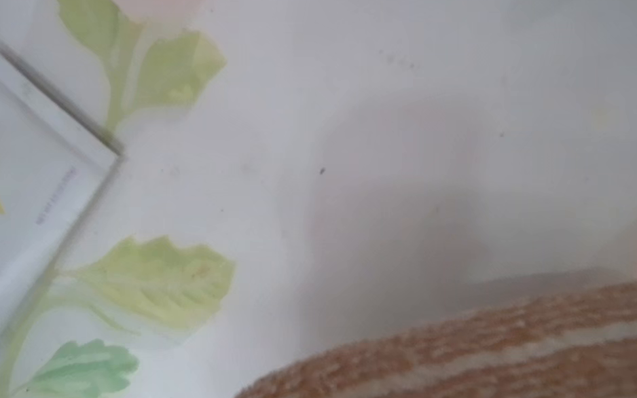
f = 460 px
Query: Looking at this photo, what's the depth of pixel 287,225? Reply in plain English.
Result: I'd estimate 13.0 centimeters.
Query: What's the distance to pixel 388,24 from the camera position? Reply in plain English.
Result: 11.8 centimeters from the camera.
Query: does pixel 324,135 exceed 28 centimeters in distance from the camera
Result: no
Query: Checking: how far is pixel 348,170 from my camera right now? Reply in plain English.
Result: It's 12.5 centimeters away.
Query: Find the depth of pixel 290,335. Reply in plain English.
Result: I'd estimate 13.5 centimeters.
